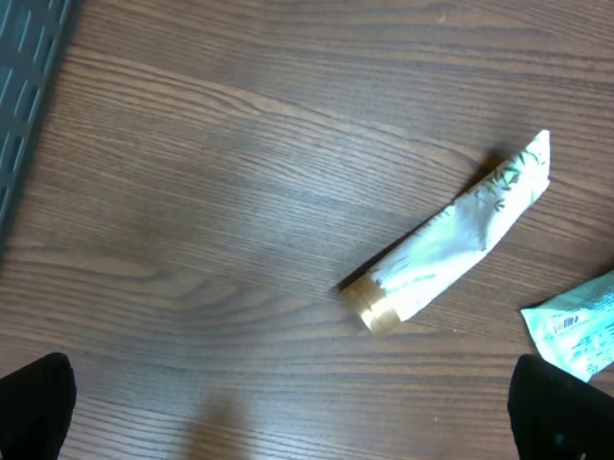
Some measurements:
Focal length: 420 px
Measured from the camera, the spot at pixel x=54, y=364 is 3.3 in away.
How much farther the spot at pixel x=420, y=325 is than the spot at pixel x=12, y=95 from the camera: 4.6 in.
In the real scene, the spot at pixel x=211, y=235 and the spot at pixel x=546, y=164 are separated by 11.1 in, point to point.
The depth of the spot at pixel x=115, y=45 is 12.9 in.
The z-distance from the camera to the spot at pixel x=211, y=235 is 13.6 in.
